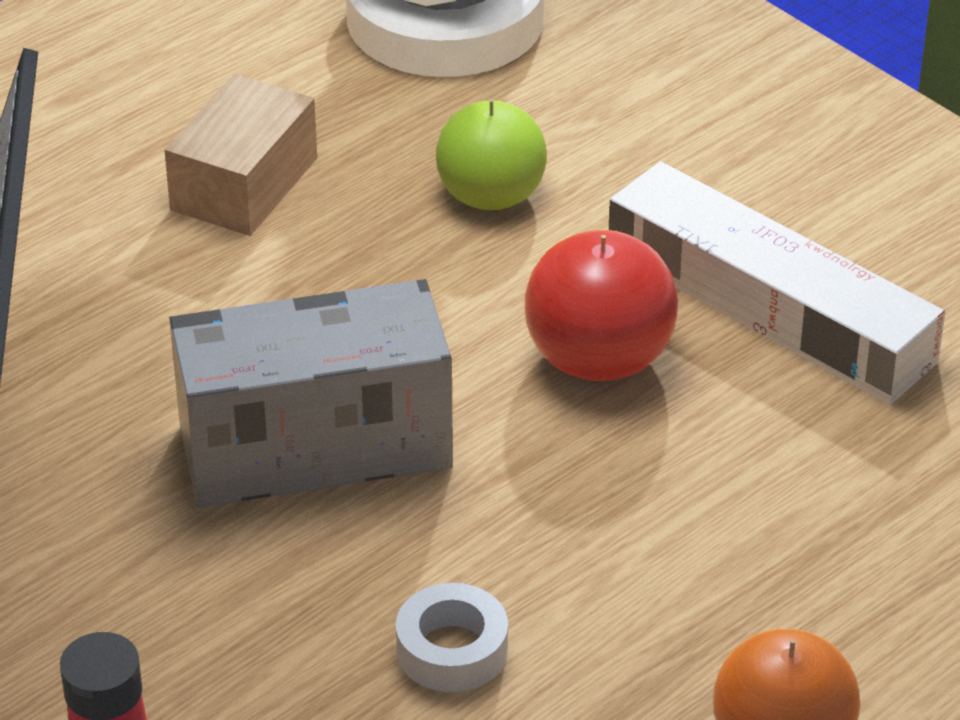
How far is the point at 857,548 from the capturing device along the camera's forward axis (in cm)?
146.2

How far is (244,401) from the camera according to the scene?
1441 millimetres

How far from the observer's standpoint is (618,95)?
5.720 feet

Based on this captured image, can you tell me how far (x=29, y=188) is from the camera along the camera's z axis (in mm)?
1678

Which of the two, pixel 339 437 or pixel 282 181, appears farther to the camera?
pixel 282 181

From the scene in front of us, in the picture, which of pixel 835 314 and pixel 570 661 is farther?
pixel 835 314

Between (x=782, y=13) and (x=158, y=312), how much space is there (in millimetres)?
463

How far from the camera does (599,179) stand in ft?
5.523

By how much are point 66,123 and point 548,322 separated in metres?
0.371

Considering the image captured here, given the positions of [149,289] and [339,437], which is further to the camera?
[149,289]

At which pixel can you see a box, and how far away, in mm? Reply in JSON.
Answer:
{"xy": [313, 392], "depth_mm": 1447}

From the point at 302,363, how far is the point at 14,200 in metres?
0.172

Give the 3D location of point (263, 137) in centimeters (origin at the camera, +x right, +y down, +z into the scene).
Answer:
(-12.3, -12.6, 164.1)

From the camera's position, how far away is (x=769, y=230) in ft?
5.211

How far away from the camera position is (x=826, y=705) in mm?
1315

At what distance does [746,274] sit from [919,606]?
0.226 meters

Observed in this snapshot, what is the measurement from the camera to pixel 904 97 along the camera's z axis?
1742 mm

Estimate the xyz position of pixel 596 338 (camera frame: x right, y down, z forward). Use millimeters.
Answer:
(61, -11, 1507)
